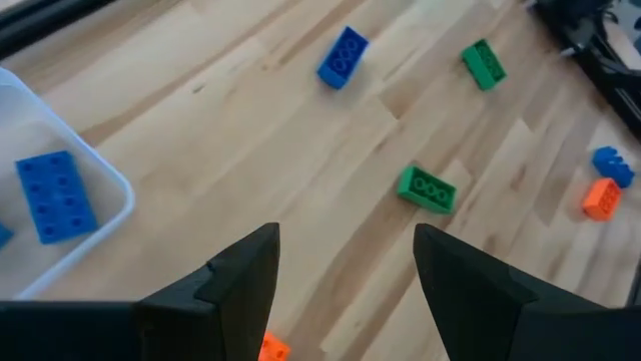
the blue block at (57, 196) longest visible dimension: 0.07 meters.
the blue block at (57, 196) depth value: 0.24 meters.
